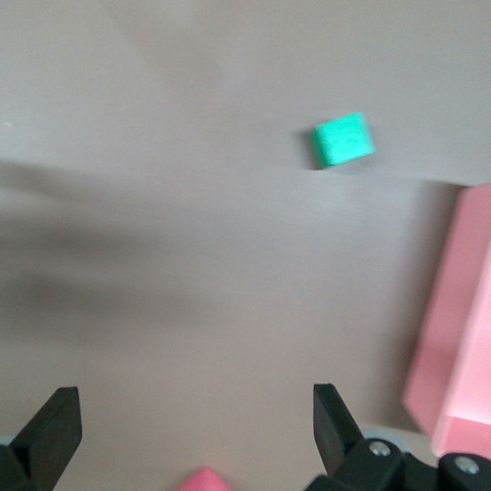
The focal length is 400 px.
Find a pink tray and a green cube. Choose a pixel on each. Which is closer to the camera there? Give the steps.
Pink tray: at (477, 389), depth ≈ 53.2 cm
Green cube: at (340, 140), depth ≈ 44.9 cm
Compare the depths: 44.9 < 53.2
Closer: green cube
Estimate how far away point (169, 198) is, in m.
0.50
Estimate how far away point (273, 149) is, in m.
0.49
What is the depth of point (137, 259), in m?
0.51
